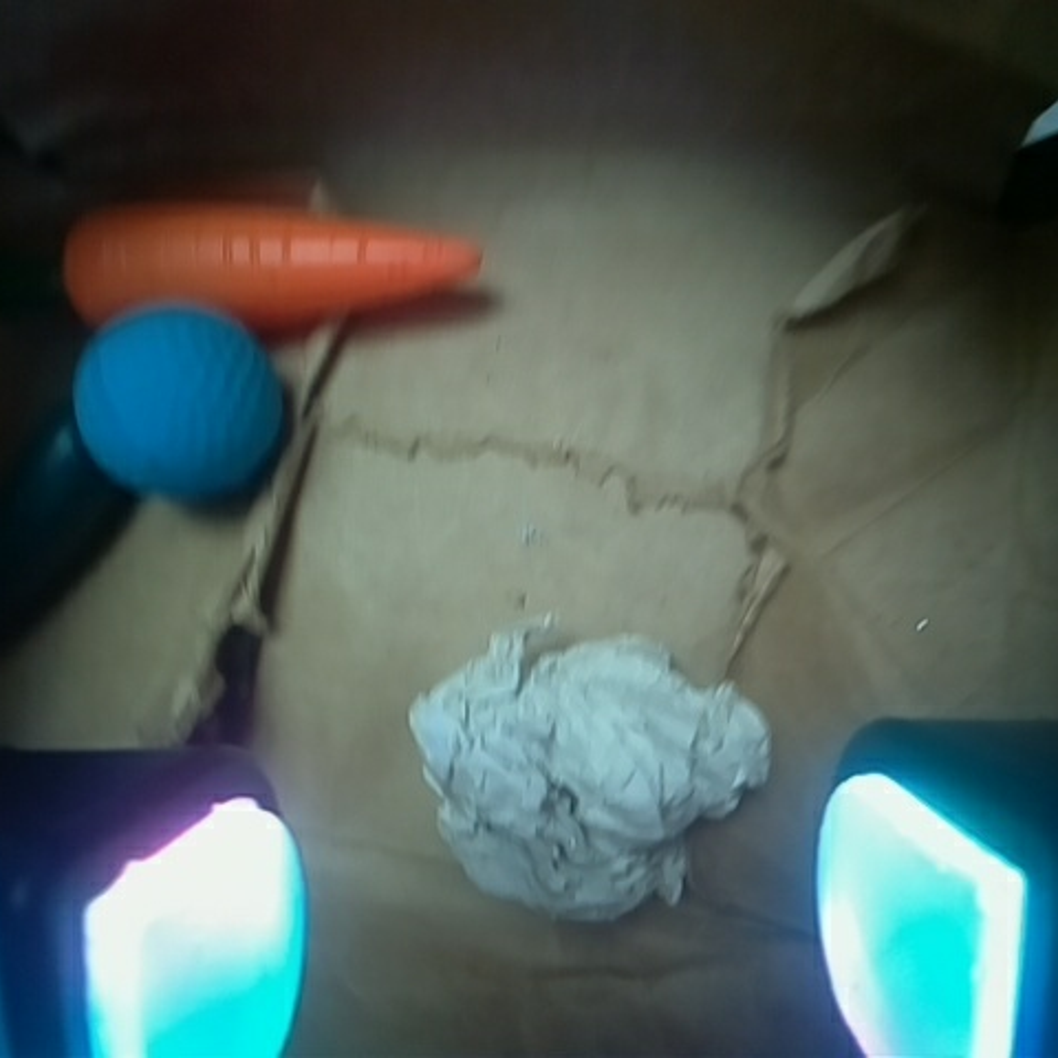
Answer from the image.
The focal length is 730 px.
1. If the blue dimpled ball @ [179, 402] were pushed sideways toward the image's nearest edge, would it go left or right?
Left
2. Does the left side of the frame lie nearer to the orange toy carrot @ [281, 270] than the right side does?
Yes
